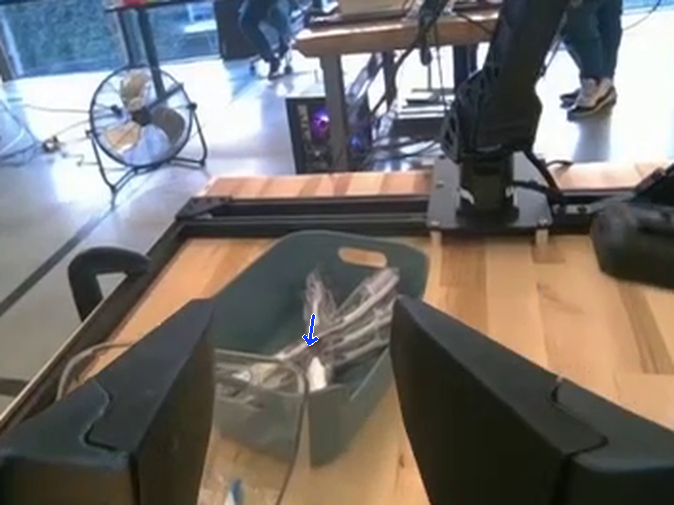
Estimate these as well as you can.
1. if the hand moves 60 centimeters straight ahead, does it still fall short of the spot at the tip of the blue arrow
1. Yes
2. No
2.
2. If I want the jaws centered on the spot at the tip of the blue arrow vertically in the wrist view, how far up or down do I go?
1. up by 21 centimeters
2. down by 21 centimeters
2.
